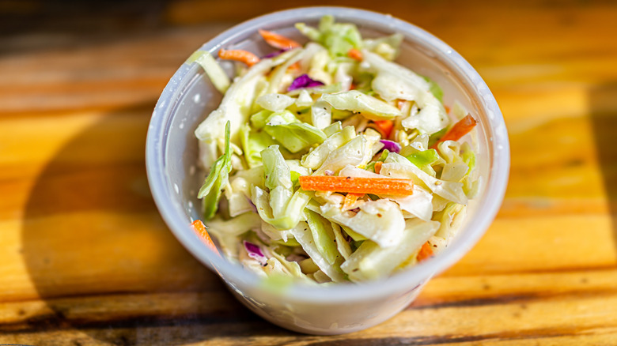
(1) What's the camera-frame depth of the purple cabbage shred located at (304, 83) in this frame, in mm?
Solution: 163 millimeters
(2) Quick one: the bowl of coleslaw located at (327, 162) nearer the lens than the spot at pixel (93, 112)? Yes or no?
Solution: yes
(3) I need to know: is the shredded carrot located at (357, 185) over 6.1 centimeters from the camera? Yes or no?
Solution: yes
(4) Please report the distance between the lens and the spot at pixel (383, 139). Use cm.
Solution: 15.9 centimeters
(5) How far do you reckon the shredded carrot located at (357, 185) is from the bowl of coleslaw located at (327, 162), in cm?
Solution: 1.0 centimeters
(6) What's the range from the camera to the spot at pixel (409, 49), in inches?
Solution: 6.6 inches
